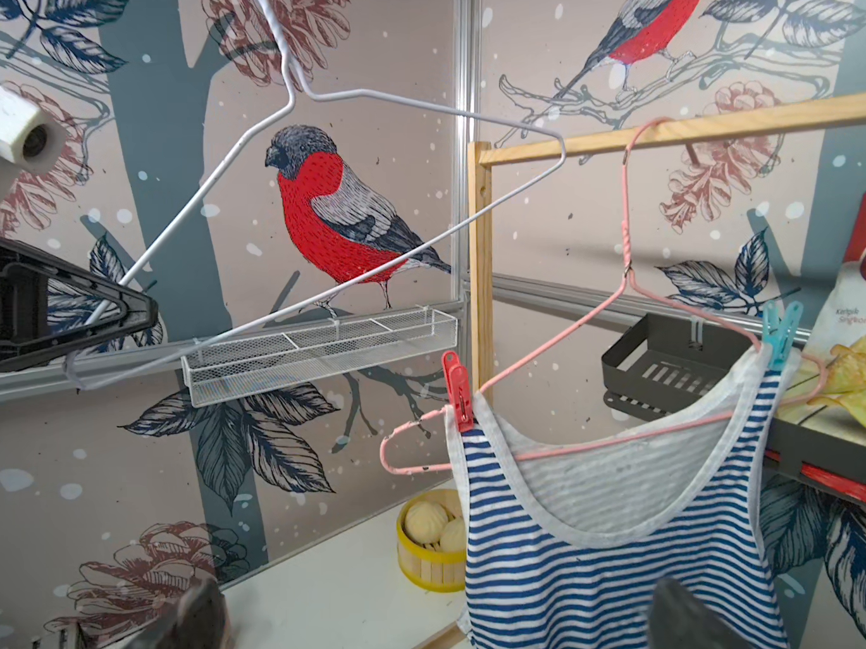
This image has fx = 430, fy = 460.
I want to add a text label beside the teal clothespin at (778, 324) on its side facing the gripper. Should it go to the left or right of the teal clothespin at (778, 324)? Left
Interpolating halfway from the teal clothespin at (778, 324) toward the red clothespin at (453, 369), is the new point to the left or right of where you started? Left
